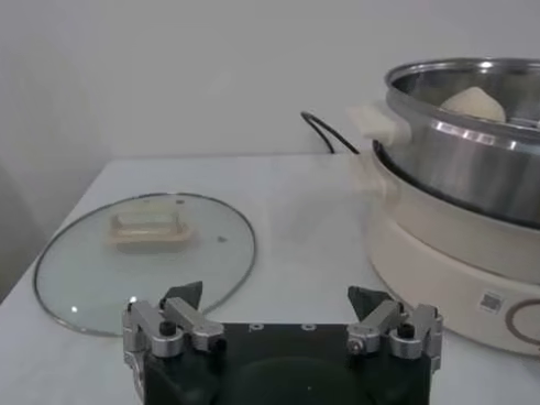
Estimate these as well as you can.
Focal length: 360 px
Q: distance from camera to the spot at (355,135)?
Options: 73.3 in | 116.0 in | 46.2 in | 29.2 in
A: 29.2 in
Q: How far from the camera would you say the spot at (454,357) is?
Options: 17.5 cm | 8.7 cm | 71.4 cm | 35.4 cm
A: 35.4 cm
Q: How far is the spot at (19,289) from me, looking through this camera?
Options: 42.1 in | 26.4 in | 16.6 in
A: 16.6 in
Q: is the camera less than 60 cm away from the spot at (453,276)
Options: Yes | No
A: Yes
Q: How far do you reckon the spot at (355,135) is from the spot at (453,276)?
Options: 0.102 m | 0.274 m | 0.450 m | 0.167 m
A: 0.450 m
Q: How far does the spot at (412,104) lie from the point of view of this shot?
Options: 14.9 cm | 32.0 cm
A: 32.0 cm
